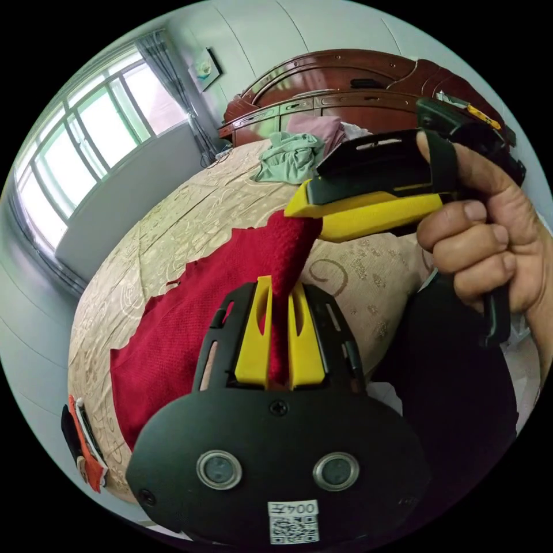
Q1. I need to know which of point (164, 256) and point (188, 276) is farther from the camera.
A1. point (164, 256)

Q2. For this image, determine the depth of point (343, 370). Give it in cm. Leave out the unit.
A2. 6.3

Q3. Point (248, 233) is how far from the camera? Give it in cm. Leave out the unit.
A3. 38.1

